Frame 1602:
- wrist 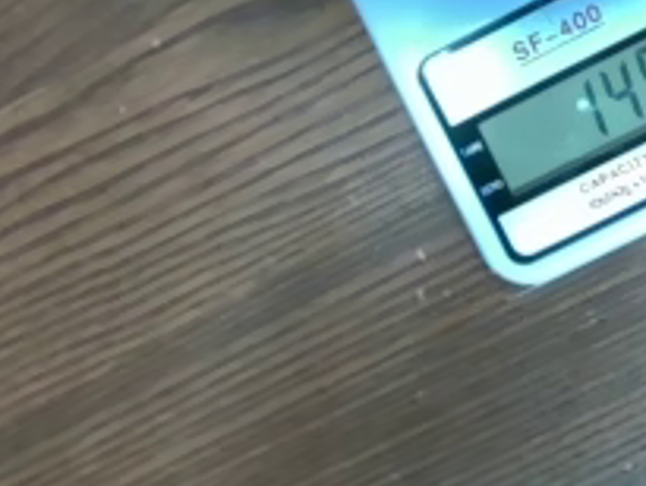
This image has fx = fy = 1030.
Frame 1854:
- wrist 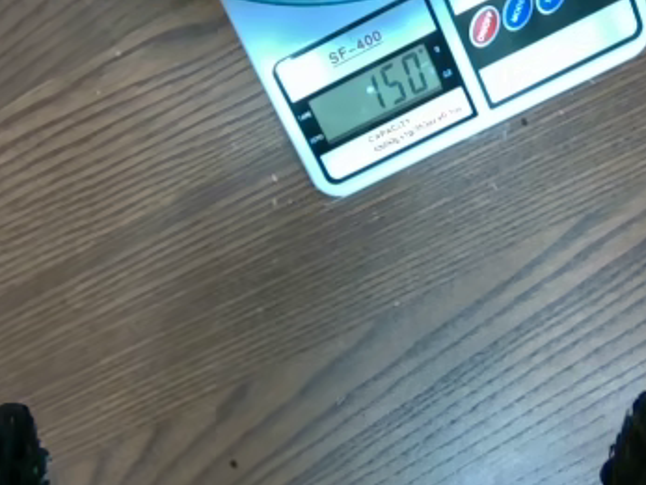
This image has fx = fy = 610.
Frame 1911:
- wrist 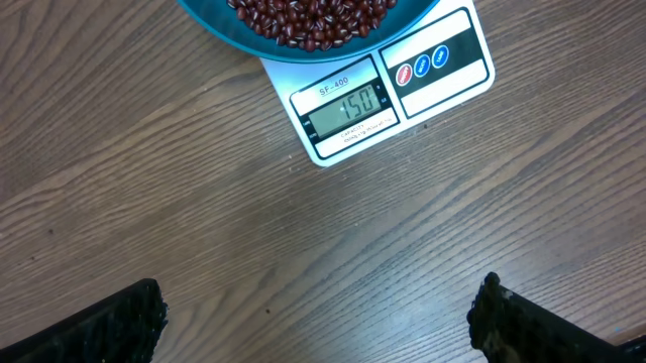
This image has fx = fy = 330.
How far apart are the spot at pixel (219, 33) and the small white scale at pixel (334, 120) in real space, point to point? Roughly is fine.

111 millimetres.

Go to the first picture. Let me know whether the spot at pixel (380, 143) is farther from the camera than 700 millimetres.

No.

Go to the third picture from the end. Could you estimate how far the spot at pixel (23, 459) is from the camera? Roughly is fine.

307 millimetres.

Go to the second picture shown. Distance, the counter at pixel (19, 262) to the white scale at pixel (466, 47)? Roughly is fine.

226 millimetres.

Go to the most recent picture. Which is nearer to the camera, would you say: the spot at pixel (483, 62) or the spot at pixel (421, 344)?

The spot at pixel (483, 62).

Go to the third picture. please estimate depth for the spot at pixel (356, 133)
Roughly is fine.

254 millimetres.

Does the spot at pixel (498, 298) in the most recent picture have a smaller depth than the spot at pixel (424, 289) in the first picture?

Yes.

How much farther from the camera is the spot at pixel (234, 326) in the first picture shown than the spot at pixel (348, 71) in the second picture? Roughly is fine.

45 millimetres.

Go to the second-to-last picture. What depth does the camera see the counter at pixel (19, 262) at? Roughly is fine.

290 millimetres.

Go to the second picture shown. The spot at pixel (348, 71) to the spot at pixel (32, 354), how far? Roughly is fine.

204 millimetres.

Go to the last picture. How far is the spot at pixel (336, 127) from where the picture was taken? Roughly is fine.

253 millimetres.

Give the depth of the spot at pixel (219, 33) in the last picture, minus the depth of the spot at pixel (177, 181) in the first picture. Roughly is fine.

-128 millimetres.

